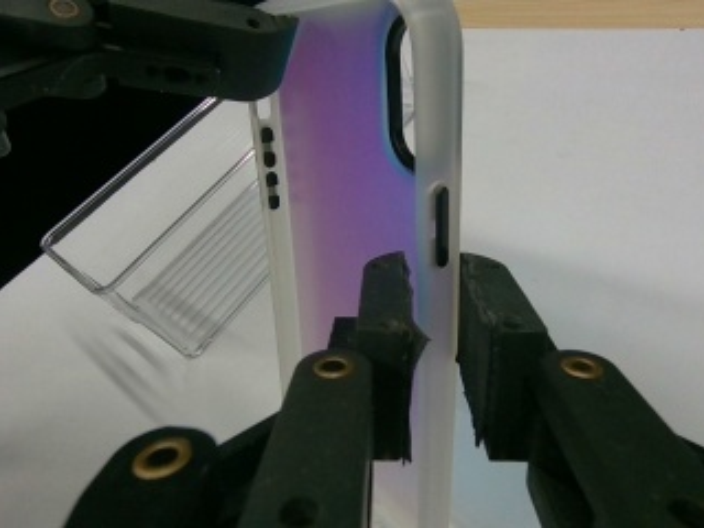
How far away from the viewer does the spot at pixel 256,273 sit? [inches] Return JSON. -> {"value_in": 12.6}
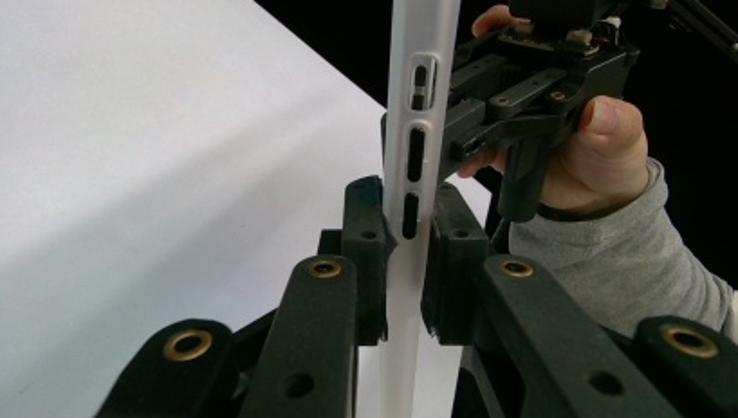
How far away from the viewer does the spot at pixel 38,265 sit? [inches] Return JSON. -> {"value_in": 7.4}
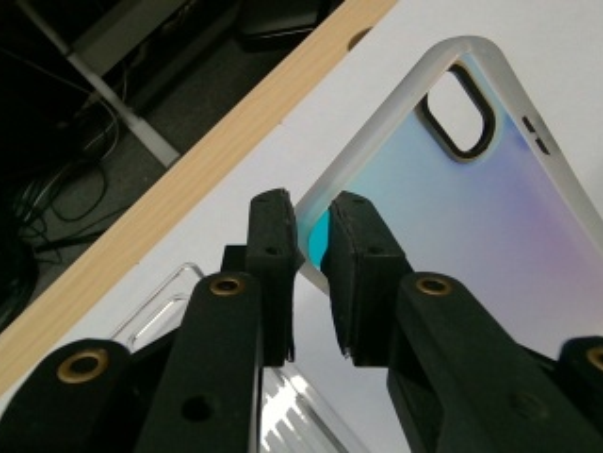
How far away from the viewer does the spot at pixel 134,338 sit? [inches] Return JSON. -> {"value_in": 10.9}
